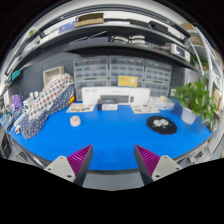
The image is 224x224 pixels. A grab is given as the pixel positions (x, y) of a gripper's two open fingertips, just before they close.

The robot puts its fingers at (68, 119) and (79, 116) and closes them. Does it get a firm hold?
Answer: No

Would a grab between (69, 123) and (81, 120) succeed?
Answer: Yes

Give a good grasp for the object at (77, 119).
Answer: [[69, 124], [81, 120]]

